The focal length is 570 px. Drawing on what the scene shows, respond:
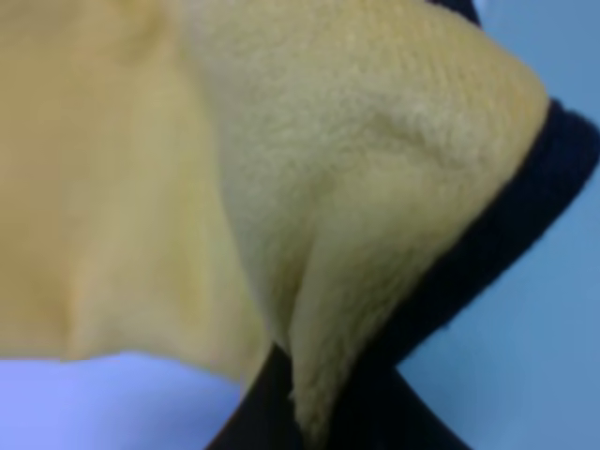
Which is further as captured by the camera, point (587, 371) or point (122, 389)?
point (587, 371)

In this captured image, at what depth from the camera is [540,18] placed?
27.9cm

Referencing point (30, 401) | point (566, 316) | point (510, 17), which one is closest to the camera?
point (30, 401)

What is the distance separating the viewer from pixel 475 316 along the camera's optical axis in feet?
0.998

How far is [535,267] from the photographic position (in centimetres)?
31.4

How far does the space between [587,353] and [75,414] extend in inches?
11.35

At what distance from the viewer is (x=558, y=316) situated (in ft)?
1.083

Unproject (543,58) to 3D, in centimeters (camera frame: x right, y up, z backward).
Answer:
(11.9, 8.3, -28.5)

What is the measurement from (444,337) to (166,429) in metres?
0.145

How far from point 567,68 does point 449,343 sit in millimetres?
153

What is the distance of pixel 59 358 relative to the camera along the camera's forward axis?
0.211 metres

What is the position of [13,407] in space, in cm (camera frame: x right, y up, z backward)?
(-10.7, -6.8, -21.4)

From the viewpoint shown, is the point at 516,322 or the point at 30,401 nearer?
the point at 30,401

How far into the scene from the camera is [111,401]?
22.9 centimetres

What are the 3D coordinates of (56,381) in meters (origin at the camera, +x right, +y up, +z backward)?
(-0.093, -0.059, -0.218)

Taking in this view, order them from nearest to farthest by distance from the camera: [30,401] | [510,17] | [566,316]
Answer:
[30,401] < [510,17] < [566,316]

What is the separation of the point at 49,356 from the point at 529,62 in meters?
0.250

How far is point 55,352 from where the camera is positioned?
0.210m

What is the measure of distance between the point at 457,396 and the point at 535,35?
7.46 inches

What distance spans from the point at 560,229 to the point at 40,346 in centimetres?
26.2

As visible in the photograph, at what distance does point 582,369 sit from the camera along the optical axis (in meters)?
0.350

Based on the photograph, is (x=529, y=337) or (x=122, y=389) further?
(x=529, y=337)

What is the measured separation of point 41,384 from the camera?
0.216 meters
